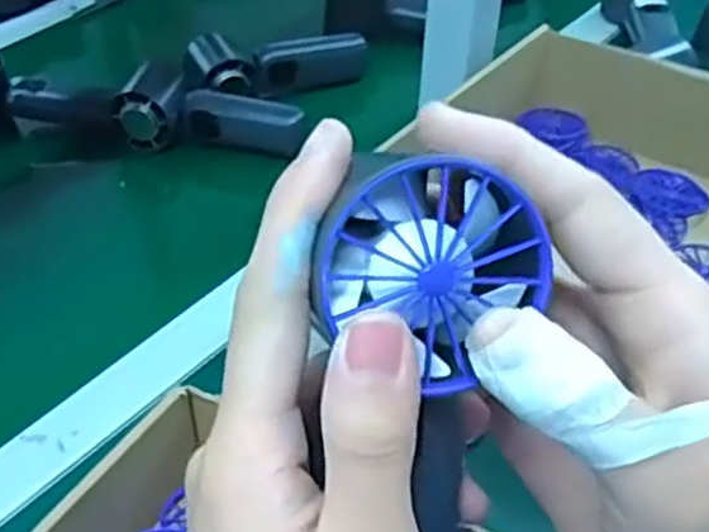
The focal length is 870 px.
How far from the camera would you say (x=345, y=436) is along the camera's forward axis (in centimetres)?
17.9

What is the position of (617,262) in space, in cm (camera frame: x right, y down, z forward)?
(5.8, 0.0, 20.3)

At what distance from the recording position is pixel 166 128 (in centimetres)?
68.4

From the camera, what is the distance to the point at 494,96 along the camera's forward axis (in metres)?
0.719

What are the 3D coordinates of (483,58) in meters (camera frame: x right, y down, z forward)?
(0.088, -0.146, 0.647)

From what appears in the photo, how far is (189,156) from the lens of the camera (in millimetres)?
710

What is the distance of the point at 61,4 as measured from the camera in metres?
0.880

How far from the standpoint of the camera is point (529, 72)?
706 millimetres

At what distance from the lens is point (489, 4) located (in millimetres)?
628

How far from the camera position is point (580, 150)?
67.4 cm

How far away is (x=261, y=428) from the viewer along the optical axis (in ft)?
0.606
